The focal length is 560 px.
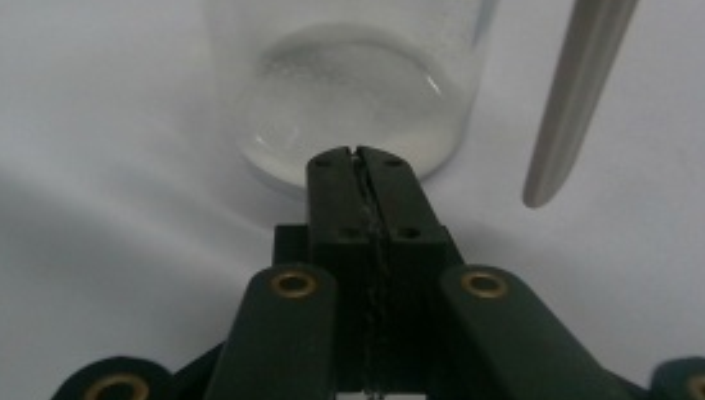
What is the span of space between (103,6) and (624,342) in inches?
8.43

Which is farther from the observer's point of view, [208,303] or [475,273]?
[208,303]

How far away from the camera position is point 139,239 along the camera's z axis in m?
0.15

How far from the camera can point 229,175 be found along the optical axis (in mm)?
165

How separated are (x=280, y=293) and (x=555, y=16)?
0.19 m

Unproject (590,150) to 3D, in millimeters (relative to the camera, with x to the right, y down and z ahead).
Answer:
(72, -16, 175)

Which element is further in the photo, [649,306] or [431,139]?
[431,139]

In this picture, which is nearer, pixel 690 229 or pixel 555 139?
pixel 555 139

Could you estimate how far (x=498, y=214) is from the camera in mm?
160

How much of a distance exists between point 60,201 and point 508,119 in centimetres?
14.0

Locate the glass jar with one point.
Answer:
[355, 19]

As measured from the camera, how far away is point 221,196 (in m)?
0.16

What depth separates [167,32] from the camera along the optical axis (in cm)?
20.6

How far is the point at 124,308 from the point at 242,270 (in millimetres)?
31

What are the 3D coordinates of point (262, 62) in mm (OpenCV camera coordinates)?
(-22, -33, 132)

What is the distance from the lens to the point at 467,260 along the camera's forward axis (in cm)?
15.1

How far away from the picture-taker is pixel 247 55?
0.13 meters

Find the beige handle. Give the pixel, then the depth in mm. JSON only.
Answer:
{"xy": [596, 8], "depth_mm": 92}

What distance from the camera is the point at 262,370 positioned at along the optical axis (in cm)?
5.8
